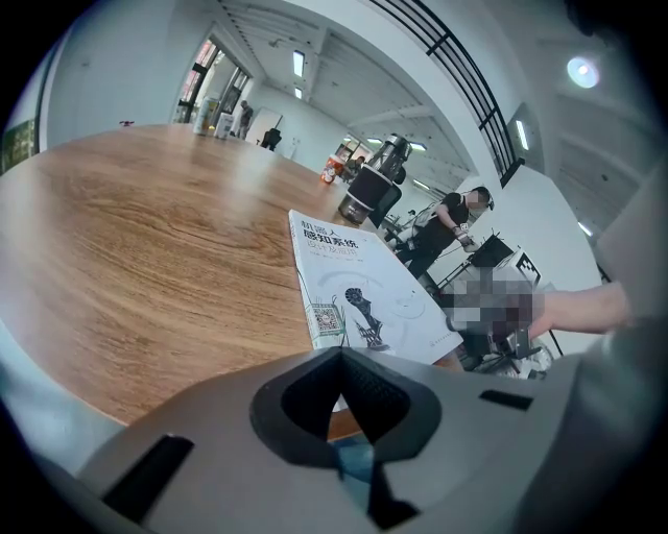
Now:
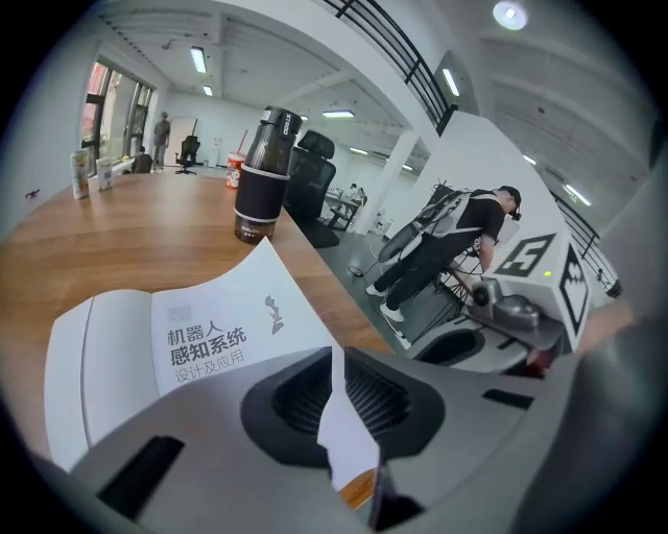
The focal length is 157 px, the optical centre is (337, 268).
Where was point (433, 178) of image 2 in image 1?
[488, 228]
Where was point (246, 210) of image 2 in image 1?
[358, 194]
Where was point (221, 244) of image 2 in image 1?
[330, 211]
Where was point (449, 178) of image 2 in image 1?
[502, 231]
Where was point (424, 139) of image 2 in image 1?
[487, 187]
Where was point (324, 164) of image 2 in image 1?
[392, 187]
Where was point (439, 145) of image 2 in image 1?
[501, 197]
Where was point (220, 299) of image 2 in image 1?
[341, 236]
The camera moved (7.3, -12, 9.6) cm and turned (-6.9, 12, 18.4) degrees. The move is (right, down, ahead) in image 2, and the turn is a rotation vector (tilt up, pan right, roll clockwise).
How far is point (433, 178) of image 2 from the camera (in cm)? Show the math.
Same point in image 1: (488, 228)
Lens distortion: too large to triangulate
Estimated depth ~ 274.4 cm
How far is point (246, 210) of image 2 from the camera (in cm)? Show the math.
Same point in image 1: (358, 194)
Lens distortion: too large to triangulate
Estimated depth ~ 25.2 cm
